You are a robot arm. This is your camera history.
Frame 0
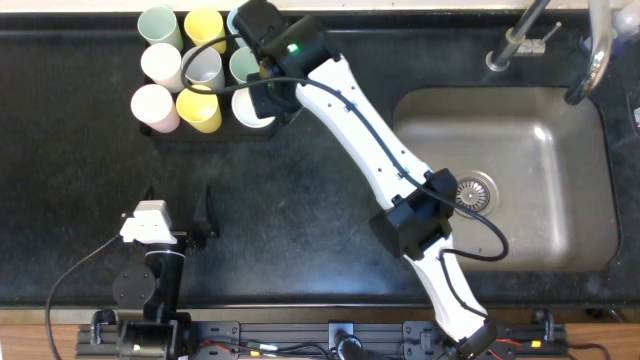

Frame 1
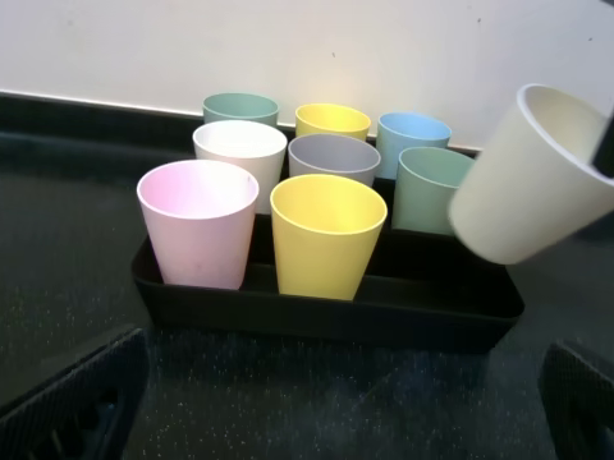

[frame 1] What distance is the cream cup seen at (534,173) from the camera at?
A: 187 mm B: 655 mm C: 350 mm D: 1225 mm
A
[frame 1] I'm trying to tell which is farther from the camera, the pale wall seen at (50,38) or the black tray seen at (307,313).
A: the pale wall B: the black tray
A
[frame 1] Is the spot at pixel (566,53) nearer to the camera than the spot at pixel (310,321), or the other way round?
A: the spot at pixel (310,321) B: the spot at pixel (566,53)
A
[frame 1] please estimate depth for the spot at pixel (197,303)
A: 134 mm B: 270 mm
B
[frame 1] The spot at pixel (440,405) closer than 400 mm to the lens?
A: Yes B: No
A
